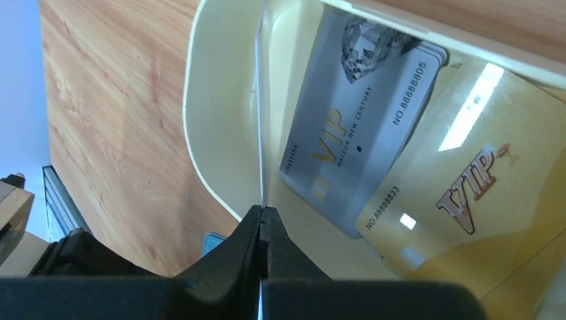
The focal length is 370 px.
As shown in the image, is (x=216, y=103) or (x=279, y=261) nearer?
(x=279, y=261)

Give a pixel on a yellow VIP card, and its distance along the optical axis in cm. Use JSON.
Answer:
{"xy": [494, 186], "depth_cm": 12.1}

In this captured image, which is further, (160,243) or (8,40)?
(8,40)

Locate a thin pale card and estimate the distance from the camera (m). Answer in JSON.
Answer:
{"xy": [259, 116], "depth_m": 0.191}

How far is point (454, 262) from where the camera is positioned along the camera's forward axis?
0.136 metres

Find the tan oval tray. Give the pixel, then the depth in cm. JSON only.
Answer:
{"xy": [202, 116], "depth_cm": 18.1}

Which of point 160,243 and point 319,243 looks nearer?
point 319,243

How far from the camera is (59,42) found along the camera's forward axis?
45.6 cm

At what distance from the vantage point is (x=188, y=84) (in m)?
0.172

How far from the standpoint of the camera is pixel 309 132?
6.92 inches

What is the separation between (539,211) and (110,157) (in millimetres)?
394

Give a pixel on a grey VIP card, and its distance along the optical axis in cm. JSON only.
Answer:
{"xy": [356, 116], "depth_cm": 15.6}

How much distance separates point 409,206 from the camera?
0.145 metres

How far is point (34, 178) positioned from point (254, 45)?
63.8 centimetres

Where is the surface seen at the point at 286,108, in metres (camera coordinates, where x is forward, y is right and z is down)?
(0.187, 0.001, -0.026)

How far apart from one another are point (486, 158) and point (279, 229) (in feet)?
0.235

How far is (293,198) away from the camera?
18.9 centimetres

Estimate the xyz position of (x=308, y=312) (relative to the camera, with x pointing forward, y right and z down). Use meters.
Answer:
(0.031, 0.002, 0.013)

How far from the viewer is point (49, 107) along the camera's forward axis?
21.69 inches

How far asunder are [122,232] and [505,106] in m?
0.412

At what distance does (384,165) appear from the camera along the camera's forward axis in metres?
0.150
